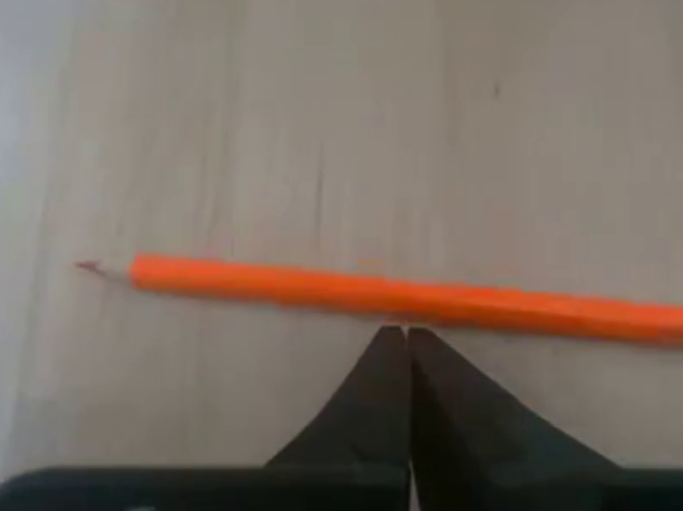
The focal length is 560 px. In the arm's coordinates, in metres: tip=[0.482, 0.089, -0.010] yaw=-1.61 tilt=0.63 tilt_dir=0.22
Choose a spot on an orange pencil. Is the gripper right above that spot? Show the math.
Orange pencil: pixel (462, 305)
Where the gripper would land: (411, 364)
Gap right in the image ≈ 0.011 m
Gap up in the image ≈ 0.009 m
Image right, in the arm's axes = (cos(yaw), sin(yaw)) = (cos(-1.61), sin(-1.61)) = (-0.039, -0.999)
Image up, in the arm's axes = (-sin(yaw), cos(yaw)) = (0.999, -0.039)
Move = gap right × image right + gap up × image up = 0.011 × (-0.039, -0.999) + 0.009 × (0.999, -0.039) = (0.009, -0.011) m
Goal = tip + move = (0.482, 0.089) + (0.009, -0.011) = (0.491, 0.078) m
Length of the move = √(0.009² + (-0.011)²) = 0.014 m
Lined up (within 0.02 m)? 0.014 < 0.02, so yes
